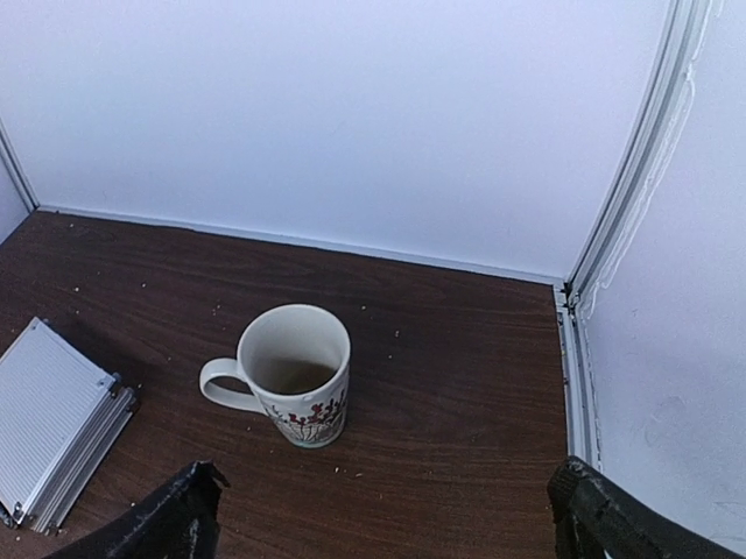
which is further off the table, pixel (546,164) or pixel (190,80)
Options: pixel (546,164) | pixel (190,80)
pixel (190,80)
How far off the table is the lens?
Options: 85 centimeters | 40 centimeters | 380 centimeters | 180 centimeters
40 centimeters
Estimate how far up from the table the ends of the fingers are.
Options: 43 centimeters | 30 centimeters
30 centimeters
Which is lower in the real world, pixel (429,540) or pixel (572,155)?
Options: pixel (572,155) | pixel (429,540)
pixel (429,540)
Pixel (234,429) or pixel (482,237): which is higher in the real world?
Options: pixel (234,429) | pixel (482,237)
pixel (482,237)
